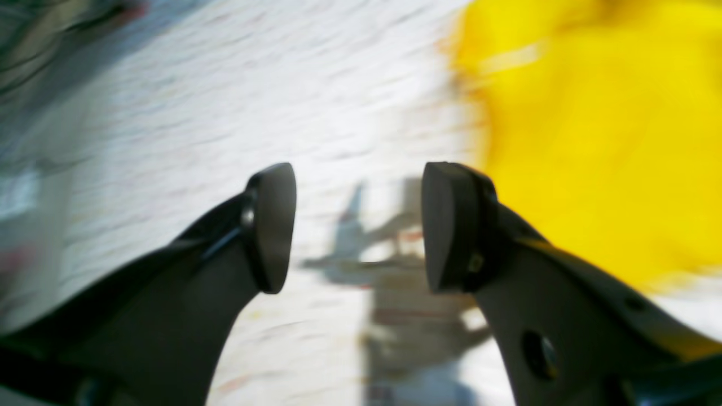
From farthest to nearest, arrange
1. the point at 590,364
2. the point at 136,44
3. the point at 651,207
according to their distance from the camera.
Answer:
the point at 136,44 > the point at 651,207 > the point at 590,364

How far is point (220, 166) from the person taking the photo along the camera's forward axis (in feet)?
1.16

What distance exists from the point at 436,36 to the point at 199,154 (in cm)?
29.6

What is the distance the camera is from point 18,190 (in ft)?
1.82

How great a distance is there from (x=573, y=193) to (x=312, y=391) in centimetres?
25.3

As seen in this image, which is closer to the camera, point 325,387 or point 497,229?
point 497,229

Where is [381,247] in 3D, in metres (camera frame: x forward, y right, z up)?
(0.257, 0.012, -0.035)

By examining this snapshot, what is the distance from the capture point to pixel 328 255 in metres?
0.28

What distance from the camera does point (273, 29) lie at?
1.163ft

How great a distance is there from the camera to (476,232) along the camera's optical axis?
0.269 ft

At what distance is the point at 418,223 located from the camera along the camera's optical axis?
0.810 ft

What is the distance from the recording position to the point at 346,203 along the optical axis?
27.8 centimetres

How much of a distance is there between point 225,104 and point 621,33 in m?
0.38

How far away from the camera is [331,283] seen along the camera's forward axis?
0.27m

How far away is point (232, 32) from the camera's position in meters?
0.39

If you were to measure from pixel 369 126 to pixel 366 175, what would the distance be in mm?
47

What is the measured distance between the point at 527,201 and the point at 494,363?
11.4 cm

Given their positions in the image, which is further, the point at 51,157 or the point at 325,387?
the point at 51,157

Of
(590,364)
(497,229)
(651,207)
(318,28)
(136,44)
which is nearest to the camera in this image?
(590,364)

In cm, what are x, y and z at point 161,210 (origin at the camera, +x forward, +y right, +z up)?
(38.1, -25.6, -0.5)

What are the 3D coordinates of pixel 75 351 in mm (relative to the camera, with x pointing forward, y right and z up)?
(43, -42, -21)

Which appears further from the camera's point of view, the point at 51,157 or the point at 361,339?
the point at 51,157

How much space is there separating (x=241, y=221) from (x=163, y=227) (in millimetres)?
363
